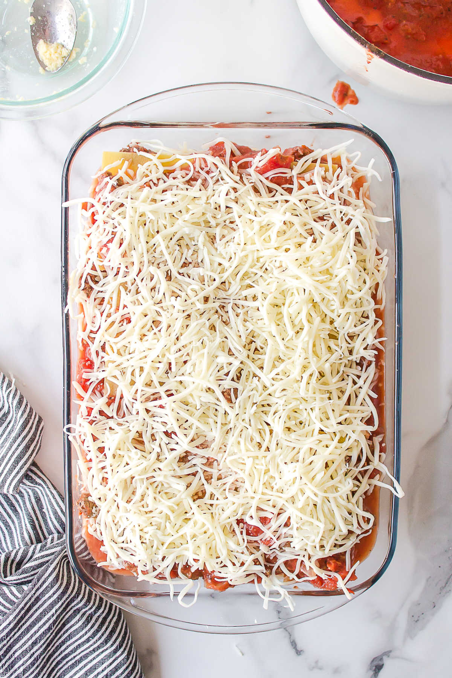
Please tell me the depth of the glass baking dish at pixel column 257, row 132 as seen from the camera. 533 millimeters.
Find out if the point at column 157, row 274 is farther than 600 millimeters from the camera Nope.
Camera-to-grated cheese pile range? 482 millimeters.
Of the point at column 112, row 257 and the point at column 266, row 46, which sits deeper in the scene? The point at column 266, row 46.
